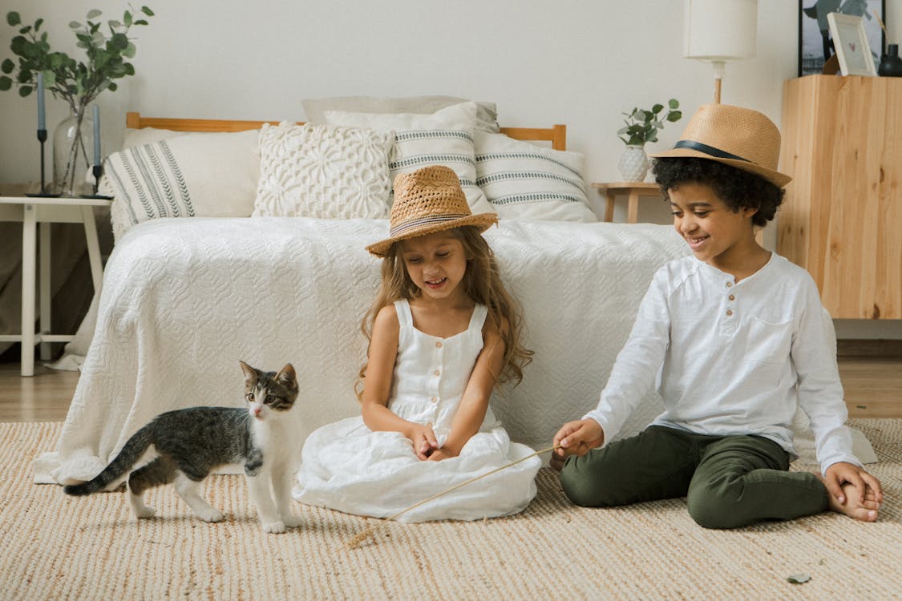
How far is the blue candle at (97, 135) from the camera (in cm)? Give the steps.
Edges: (96, 104), (97, 166)
True size ≈ 19.7 cm
Apparent size = √((97 − 96)² + (166 − 104)²) = 62 px
Focal length ≈ 960 px
Depth = focal length × true size / apparent size = 960 × 19.7 / 62 = 305.0 cm
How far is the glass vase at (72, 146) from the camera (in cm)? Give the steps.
Edges: (72, 115), (72, 193)
True size ≈ 26.0 cm
Apparent size = 193 − 115 = 78 px
Depth = focal length × true size / apparent size = 960 × 26.0 / 78 = 320.0 cm
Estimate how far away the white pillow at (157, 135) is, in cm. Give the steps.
Edges: (122, 148), (185, 132)
True size ≈ 21.8 cm
Apparent size = √((185 − 122)² + (148 − 132)²) = 65 px
Depth = focal length × true size / apparent size = 960 × 21.8 / 65 = 322.0 cm
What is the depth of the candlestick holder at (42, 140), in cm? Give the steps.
Edges: (46, 130), (41, 197)
True size ≈ 21.3 cm
Apparent size = √((46 − 41)² + (197 − 130)²) = 67 px
Depth = focal length × true size / apparent size = 960 × 21.3 / 67 = 305.2 cm
